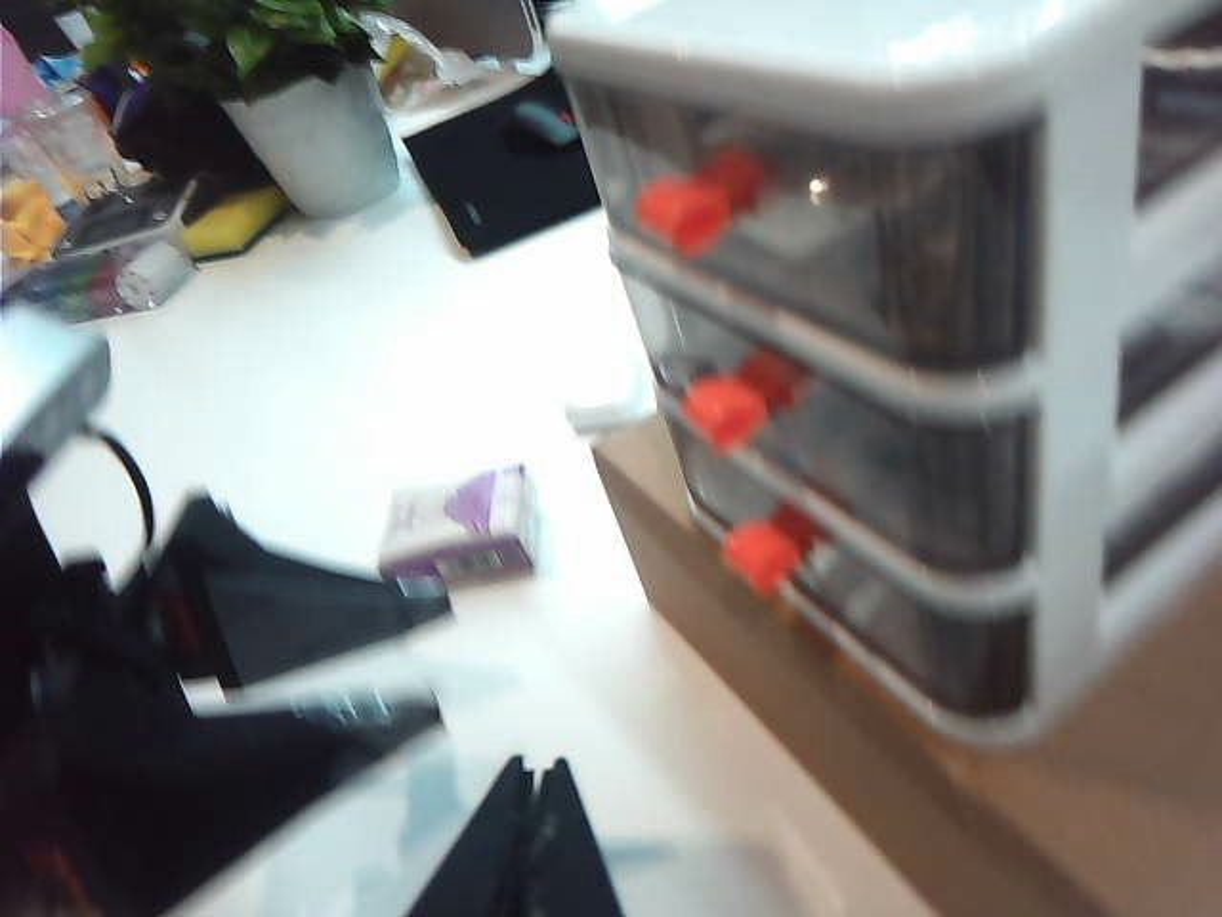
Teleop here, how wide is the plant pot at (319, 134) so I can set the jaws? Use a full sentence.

From the image, the width of the plant pot at (319, 134) is estimated at 0.128 m.

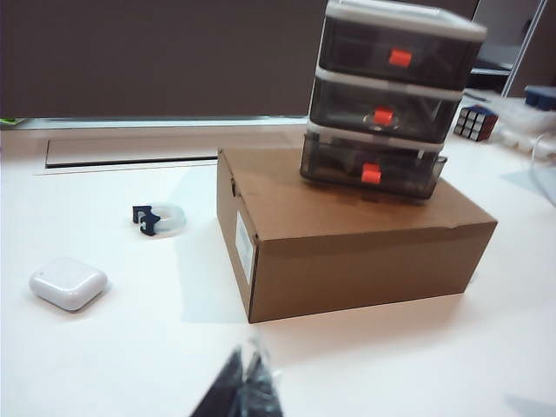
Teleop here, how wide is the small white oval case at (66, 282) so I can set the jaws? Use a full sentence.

From the image, the width of the small white oval case at (66, 282) is estimated at 0.052 m.

